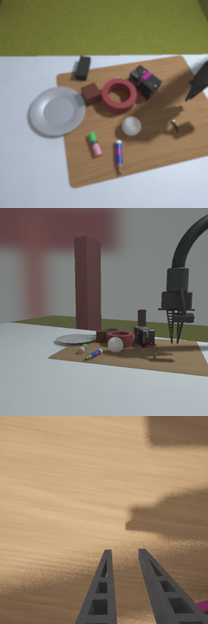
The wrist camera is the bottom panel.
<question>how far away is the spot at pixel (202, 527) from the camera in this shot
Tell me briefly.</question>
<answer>Estimated at 13.8cm.</answer>
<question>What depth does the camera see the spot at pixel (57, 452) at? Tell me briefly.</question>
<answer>About 11.8cm.</answer>
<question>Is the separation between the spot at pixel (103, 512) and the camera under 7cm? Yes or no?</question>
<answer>no</answer>
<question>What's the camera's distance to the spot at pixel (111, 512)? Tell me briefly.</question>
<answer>13.3cm from the camera.</answer>
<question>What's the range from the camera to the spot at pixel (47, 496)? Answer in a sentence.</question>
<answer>It's about 12.8cm away.</answer>
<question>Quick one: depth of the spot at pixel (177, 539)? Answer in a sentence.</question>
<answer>It's 14.1cm away.</answer>
